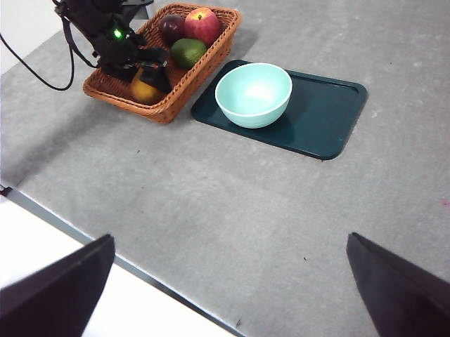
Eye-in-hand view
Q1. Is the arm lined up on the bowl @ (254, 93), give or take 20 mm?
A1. Nope.

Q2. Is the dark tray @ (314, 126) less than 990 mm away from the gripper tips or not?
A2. Yep.

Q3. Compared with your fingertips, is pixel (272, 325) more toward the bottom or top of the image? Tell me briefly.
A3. Pixel (272, 325) is nearer the bottom of the image than the fingertips.

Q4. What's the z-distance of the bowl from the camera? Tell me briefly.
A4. It's roughly 541 mm from the lens.

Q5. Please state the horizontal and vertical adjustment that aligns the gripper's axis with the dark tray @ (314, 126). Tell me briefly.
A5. The gripper should go 131 mm right and 48 mm down.

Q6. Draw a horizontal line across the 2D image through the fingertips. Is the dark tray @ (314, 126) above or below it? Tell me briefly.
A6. In the 2D image, the dark tray @ (314, 126) is above the fingertips.

